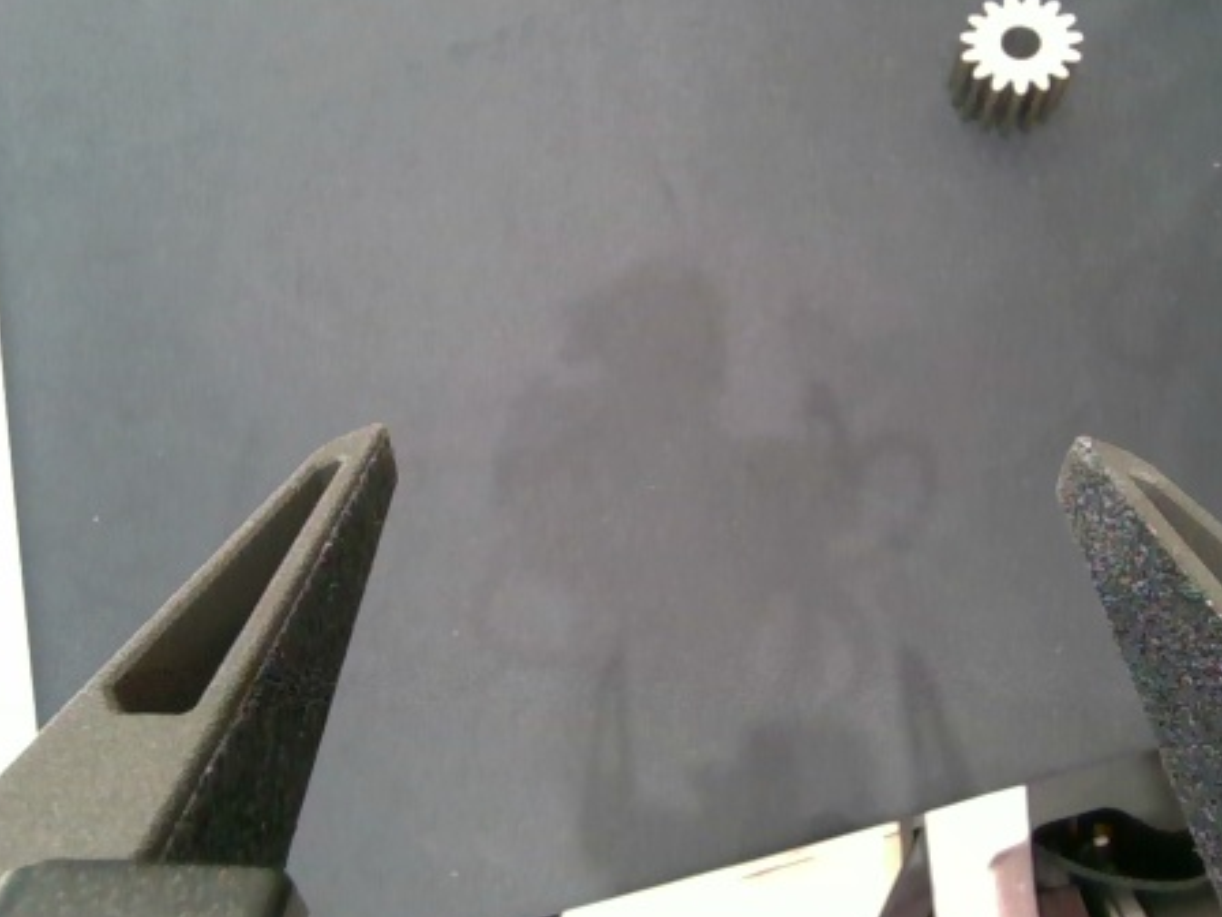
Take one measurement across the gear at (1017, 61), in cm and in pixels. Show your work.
Real size ≈ 3.9 cm
Endpoints: (963, 45), (1067, 77)
Apparent size = sqrt((1067 - 963)^2 + (77 - 45)^2) = 109 px
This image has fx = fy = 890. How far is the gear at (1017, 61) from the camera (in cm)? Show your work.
Distance = focal length * real size / apparent size = 890 * 3.9 / 109 = 31.8 cm
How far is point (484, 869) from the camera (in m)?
0.31
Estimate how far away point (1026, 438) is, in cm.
31.8
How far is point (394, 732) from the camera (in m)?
0.32
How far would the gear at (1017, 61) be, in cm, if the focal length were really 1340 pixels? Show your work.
Distance = focal length * real size / apparent size = 1340 * 3.9 / 109 = 47.9 cm
